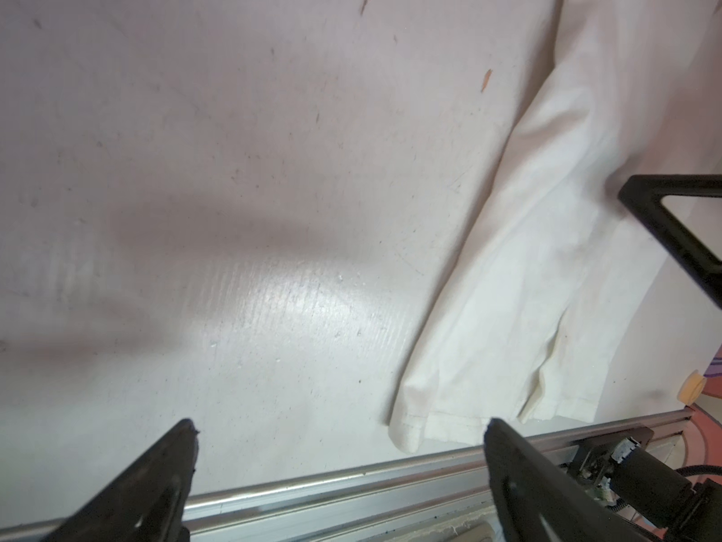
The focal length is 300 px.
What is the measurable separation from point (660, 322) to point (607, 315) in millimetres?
133

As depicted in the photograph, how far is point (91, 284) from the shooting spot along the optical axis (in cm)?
9.6

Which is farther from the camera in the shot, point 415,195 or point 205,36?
point 415,195

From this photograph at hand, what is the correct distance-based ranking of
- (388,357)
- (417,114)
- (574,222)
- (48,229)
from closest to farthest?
(48,229)
(417,114)
(388,357)
(574,222)

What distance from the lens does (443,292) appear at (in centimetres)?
17.5

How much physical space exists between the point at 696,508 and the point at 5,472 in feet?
1.80

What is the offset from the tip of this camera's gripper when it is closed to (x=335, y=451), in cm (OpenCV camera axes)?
(-0.8, 4.9, 8.5)

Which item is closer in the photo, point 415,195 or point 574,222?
point 415,195

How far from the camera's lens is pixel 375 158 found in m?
0.13

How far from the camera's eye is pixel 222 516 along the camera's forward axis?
0.15 metres

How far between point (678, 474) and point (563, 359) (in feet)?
0.83

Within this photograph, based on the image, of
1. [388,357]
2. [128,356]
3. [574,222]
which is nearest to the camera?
[128,356]

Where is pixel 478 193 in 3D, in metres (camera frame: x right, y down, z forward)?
(0.063, -0.039, 0.168)

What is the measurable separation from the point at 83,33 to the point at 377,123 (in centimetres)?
9.7

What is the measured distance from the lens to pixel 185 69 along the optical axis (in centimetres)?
9.1

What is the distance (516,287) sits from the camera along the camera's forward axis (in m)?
0.21

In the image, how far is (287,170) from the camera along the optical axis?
0.380ft

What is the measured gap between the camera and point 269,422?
0.492ft

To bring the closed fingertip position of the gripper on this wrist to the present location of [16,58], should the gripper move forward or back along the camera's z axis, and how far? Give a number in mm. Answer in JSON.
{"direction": "back", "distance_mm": 21}

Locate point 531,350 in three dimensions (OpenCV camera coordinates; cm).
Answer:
(12.9, 5.7, 24.2)

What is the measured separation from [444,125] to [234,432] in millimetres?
168

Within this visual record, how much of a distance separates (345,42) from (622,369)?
41.6 centimetres

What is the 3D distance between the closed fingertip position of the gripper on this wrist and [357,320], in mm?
67

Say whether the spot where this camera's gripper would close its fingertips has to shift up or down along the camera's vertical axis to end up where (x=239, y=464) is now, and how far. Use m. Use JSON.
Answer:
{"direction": "down", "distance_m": 0.041}

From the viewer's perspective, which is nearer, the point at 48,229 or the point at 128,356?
the point at 48,229

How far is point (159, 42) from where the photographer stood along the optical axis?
0.283 ft

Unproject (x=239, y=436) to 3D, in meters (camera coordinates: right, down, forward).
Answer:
(-0.059, 0.075, 0.144)
